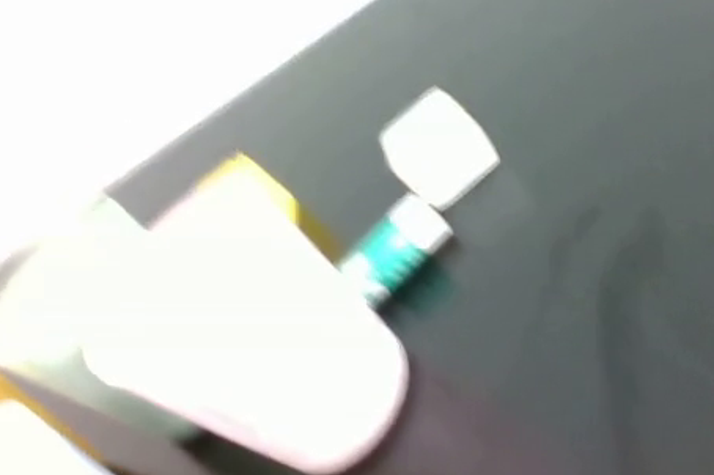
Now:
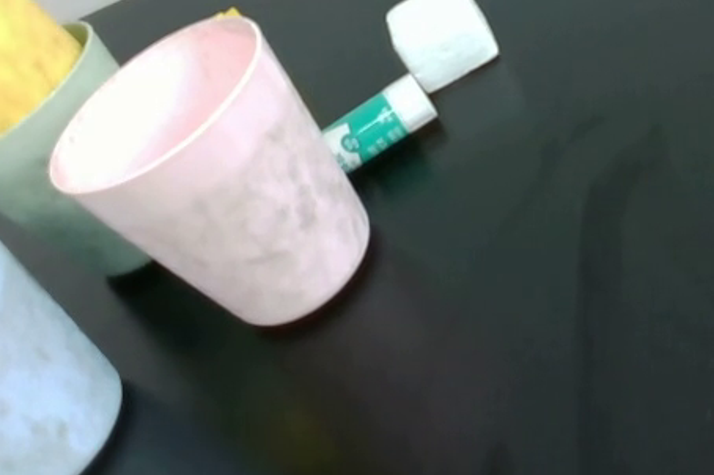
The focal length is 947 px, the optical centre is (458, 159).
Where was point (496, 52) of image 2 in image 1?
[497, 160]
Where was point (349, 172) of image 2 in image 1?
[378, 306]
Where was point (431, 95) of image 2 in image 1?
[444, 213]
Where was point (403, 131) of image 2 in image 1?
[423, 255]
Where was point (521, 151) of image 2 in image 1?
[536, 255]
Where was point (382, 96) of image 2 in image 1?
[397, 224]
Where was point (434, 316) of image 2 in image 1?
[482, 437]
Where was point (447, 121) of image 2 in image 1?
[462, 234]
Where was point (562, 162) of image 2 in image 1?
[575, 260]
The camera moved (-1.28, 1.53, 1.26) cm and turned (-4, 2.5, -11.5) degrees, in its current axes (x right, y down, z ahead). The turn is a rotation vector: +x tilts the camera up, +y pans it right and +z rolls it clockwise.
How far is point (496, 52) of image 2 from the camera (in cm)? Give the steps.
Same point in image 1: (497, 160)
Lens distortion: small
Corrected for the turn = (497, 160) rotated by (4, -2.5, 11.5) degrees = (462, 98)
Parallax in y = 98 - 52 = 46 px
Pixels from centre = 98 - 159 = -61 px
Depth = (focal length · move down - pixels from centre · move ahead) / parallax = (947 · 1.53 - (-61) · 1.26) / 46 = (1448.91 - (-76.86)) / 46 = 1525.77 / 46 = 33.2 cm
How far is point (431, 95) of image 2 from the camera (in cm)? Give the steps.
Same point in image 1: (444, 213)
Lens distortion: small
Corrected for the turn = (444, 213) rotated by (4, -2.5, 11.5) degrees = (399, 139)
Parallax in y = 139 - 95 = 44 px
Pixels from centre = 139 - 159 = -20 px
Depth = (focal length · move down - pixels from centre · move ahead) / parallax = (947 · 1.53 - (-20) · 1.26) / 44 = (1448.91 - (-25.2)) / 44 = 1474.11 / 44 = 33.5 cm
